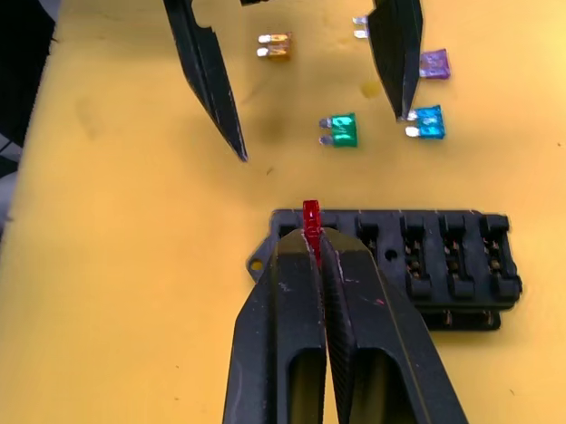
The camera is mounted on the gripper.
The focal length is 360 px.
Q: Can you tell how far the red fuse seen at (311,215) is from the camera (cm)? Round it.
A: Approximately 10 centimeters
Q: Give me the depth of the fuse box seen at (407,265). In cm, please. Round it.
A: Approximately 14 centimeters
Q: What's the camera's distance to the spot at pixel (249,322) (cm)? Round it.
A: Approximately 6 centimeters
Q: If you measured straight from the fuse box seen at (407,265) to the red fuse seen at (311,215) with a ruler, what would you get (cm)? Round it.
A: Approximately 6 centimeters
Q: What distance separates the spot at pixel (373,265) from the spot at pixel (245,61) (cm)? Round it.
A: Approximately 16 centimeters
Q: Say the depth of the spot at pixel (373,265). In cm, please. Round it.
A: Approximately 7 centimeters
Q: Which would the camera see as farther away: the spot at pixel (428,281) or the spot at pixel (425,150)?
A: The spot at pixel (425,150)
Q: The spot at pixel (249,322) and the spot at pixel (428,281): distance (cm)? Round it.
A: Approximately 9 centimeters
